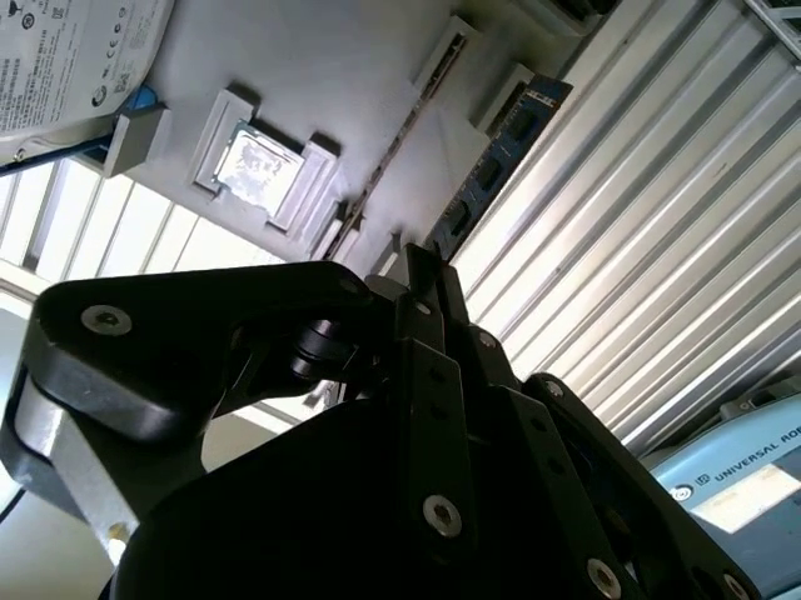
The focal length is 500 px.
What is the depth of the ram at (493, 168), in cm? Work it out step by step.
Physical span ≈ 5.8 cm
Edges: (439, 250), (554, 79)
Span in the image = √((554 - 439)² + (250 - 79)²) = 206 px
Depth = focal length · physical span / span in the image = 500 · 5.8 / 206 = 14.1 cm
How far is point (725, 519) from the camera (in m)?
0.366
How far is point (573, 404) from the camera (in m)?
0.115
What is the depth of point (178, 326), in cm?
7.8
